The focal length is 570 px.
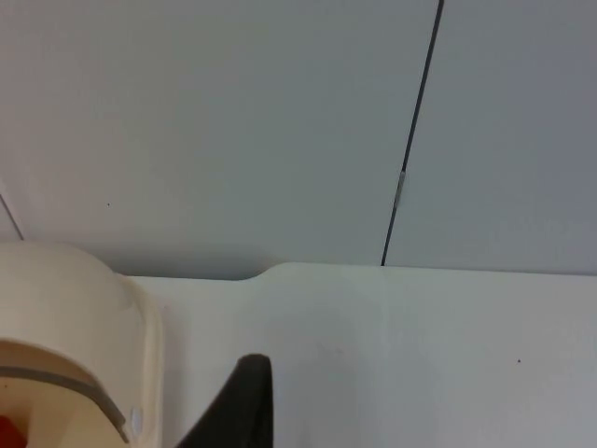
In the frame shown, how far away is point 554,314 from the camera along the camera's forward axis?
1.971 feet

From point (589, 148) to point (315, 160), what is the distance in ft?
0.78

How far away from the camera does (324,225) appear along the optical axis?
1.942 ft

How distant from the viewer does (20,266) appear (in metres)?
0.33

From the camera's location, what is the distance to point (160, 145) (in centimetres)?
51.8

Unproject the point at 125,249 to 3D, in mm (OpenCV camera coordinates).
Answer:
(-193, 11, 641)

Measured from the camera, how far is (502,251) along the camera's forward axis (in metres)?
0.61

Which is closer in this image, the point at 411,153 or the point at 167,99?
the point at 167,99

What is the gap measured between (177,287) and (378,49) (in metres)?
0.33

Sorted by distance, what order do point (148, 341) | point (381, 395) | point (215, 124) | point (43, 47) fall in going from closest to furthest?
point (148, 341)
point (43, 47)
point (215, 124)
point (381, 395)

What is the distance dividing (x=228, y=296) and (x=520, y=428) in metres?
0.31

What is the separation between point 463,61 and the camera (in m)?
0.44

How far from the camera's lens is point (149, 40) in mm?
436

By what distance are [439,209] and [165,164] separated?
10.65 inches

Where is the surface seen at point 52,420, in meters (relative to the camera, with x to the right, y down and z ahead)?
(-0.203, 0.150, 0.476)

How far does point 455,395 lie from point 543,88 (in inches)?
11.13

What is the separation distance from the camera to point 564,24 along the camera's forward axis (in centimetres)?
40.9

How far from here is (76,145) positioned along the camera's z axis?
52.3cm

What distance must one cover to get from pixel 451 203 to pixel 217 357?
275mm

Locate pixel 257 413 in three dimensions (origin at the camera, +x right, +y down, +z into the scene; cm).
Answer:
(-0.6, 2.7, 8.8)

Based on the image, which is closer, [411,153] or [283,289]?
[411,153]

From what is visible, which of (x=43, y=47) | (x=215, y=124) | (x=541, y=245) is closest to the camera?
(x=43, y=47)
